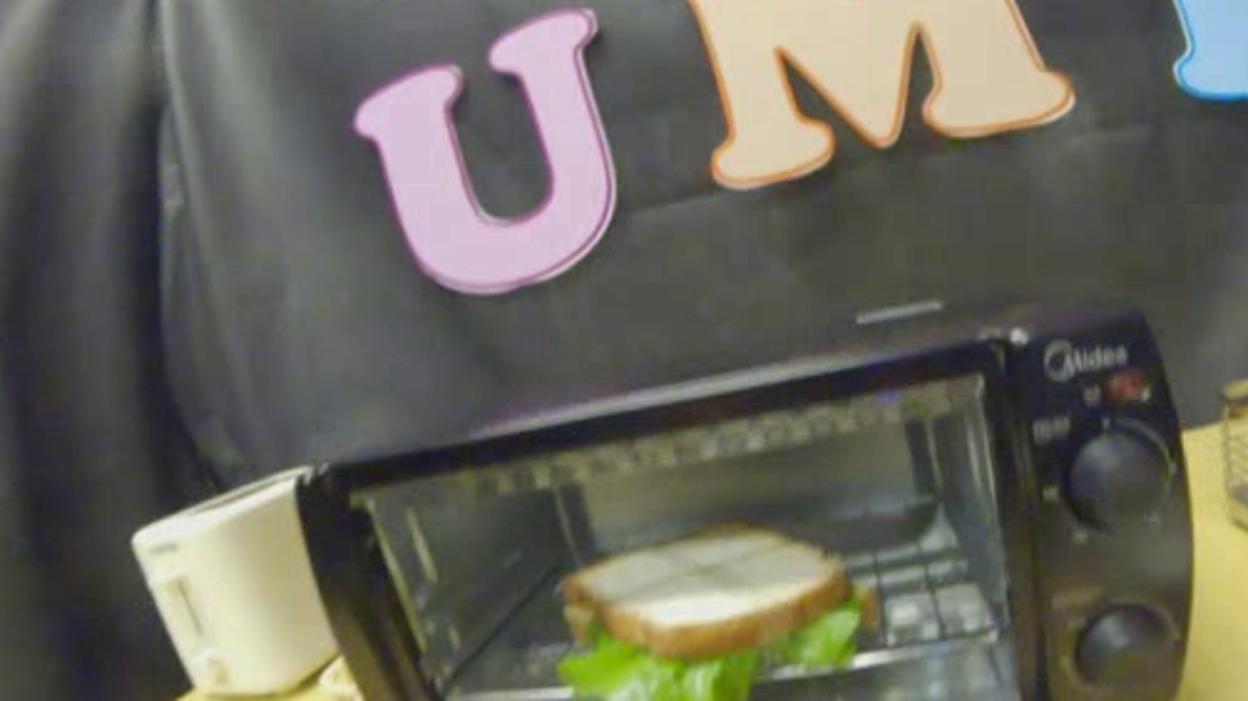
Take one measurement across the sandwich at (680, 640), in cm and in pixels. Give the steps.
Real size ≈ 12.5 cm
Endpoints: (563, 672), (866, 591)
Size in pixels = sqrt((866 - 563)^2 + (672 - 591)^2) = 314 px
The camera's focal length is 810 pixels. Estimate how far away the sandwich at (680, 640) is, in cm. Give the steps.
Distance = focal length * real size / size in pixels = 810 * 12.5 / 314 = 32.2 cm
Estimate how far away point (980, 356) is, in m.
0.261
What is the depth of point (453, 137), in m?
0.772
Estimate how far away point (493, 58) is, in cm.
73.5
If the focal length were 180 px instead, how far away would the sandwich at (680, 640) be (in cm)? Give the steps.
Distance = focal length * real size / size in pixels = 180 * 12.5 / 314 = 7.2 cm
